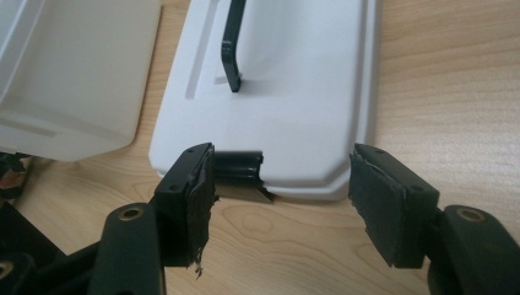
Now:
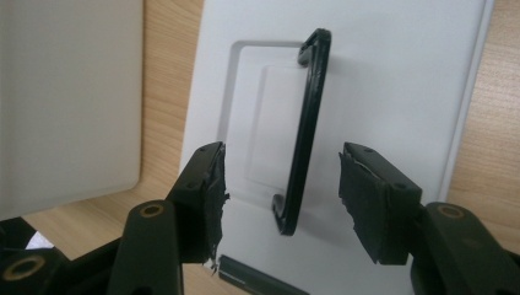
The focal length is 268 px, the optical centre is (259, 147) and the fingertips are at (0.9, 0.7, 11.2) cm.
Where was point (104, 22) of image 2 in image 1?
[127, 11]
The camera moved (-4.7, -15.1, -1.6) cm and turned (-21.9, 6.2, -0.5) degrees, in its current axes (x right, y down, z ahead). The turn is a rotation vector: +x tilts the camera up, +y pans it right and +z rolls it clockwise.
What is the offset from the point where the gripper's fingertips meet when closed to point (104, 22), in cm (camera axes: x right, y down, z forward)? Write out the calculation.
In image 1: (127, 11)
Lens distortion: small
Corrected for the turn = (127, 11) rotated by (21.9, -6.2, 0.5) degrees = (31, -183)
Shift in y = -183 - 22 = -205 px
Pixels from centre = -183 - 147 = -330 px
Depth = (focal length * move down - pixels from centre * move ahead) / shift = (268 * (-15.1) - (-330) * (-1.6)) / (-205) = (-4046.8 - 528) / (-205) = -4574.8 / (-205) = 22.3 cm
Right of the camera = (x - centre x) * depth / focal length = (104 - 259) * 22.3 / 268 = -12.9 cm
Down from the camera = (y - centre y) * depth / focal length = (22 - 147) * 22.3 / 268 = -10.4 cm
From the fingertips = (right, down, depth) - fingertips = (-12.9, -10.4, 22.3) - (0.9, 0.7, 11.2) = (-13.8, -11.1, 11.1) cm
If I closed now, would that point be between the fingertips? no
